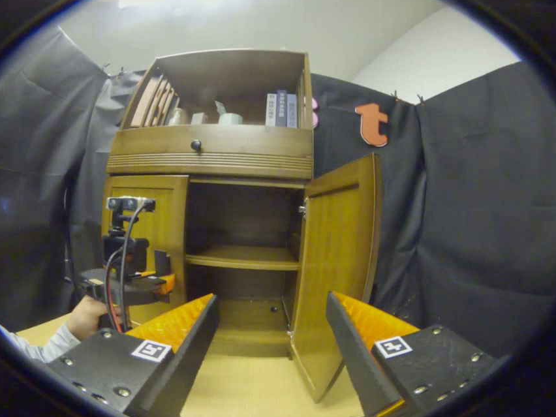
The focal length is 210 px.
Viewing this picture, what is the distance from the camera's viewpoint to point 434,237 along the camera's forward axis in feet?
2.711

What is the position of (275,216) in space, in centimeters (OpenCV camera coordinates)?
(-0.9, 4.0, 86.2)

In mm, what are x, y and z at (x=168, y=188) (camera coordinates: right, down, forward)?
(-275, -58, 472)

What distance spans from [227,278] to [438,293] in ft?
3.320

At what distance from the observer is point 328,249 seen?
0.353 m

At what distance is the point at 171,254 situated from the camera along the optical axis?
0.462m

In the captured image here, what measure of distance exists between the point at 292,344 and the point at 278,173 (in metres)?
0.529

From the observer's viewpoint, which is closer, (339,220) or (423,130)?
(339,220)

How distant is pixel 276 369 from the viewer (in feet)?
1.459

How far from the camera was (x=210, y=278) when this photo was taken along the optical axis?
32.35 inches

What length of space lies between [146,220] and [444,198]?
122.9 centimetres

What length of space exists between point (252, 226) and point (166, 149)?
1.635 feet

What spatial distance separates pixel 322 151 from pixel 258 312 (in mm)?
863

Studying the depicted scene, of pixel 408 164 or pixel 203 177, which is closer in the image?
pixel 203 177

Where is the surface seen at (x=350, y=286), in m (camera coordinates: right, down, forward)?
(0.099, 0.120, 0.255)

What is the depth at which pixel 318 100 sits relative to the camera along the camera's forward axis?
98.1cm

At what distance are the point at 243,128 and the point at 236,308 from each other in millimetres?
730

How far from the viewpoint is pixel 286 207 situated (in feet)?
2.842

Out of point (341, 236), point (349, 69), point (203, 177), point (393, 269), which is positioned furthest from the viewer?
point (349, 69)

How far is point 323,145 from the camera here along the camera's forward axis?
0.969 meters

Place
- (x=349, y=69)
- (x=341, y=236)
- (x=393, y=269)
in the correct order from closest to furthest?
(x=341, y=236), (x=393, y=269), (x=349, y=69)

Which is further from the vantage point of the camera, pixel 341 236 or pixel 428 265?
pixel 428 265

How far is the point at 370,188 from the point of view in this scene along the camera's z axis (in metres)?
0.233
